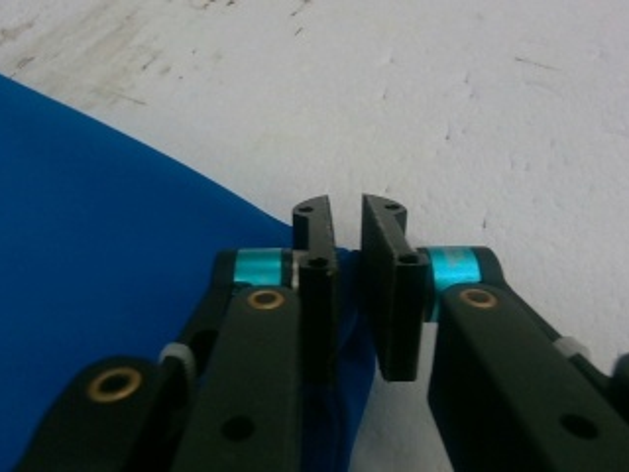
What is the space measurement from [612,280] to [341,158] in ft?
0.265

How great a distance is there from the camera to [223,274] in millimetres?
86

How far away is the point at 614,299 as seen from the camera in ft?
0.344

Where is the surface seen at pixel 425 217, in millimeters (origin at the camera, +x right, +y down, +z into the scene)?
(32, -5, 123)

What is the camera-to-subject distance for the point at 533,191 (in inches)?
4.84

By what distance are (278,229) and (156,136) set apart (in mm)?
69

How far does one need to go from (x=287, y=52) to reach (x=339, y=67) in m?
0.024

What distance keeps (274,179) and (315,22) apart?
0.082m

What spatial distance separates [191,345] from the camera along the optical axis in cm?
6.9

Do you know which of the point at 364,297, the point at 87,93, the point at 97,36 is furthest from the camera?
the point at 97,36

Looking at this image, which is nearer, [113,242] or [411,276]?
[411,276]

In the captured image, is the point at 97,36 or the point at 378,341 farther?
the point at 97,36

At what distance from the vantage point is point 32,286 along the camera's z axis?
12.0 cm

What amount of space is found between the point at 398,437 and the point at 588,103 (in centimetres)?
11.7

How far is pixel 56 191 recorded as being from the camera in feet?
0.463

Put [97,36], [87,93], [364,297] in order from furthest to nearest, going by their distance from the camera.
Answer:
1. [97,36]
2. [87,93]
3. [364,297]

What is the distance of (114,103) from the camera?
0.167 metres

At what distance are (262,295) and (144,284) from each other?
0.061 meters

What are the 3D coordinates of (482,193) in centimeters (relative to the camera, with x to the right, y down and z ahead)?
(4.9, -1.2, 12.5)

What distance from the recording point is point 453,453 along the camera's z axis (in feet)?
0.225

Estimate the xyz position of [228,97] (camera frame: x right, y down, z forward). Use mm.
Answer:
(-32, -52, 160)

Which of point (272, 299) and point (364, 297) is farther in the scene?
point (364, 297)

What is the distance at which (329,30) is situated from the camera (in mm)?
173
